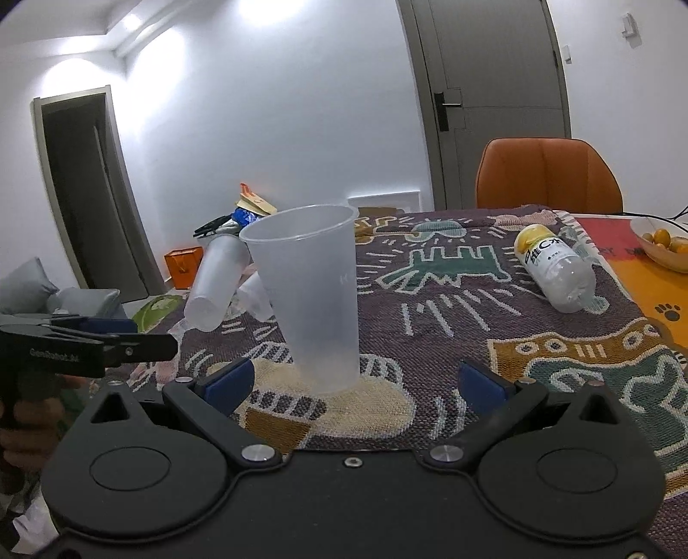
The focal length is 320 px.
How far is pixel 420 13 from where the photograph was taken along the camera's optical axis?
1.298 meters

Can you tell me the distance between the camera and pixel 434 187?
1.777m

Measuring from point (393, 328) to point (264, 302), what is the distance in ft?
0.524

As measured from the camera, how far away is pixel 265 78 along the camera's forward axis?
169.8 centimetres

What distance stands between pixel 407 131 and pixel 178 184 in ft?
5.944

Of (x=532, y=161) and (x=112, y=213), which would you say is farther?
(x=112, y=213)

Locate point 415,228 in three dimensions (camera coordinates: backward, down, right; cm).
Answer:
(-59.8, -10.8, 11.8)

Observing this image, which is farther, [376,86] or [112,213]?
[112,213]

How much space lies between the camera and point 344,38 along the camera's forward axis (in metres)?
1.479

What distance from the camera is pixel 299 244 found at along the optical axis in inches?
7.56

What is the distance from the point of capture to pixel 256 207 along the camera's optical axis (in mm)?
2020

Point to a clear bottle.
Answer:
(554, 267)

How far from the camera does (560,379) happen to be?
215mm

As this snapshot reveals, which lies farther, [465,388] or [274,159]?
[274,159]

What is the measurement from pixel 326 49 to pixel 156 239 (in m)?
2.146

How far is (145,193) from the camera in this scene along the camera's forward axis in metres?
2.340

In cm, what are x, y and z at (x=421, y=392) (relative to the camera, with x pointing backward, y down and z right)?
(-25.1, 8.8, 5.6)

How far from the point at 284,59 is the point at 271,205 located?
984 mm
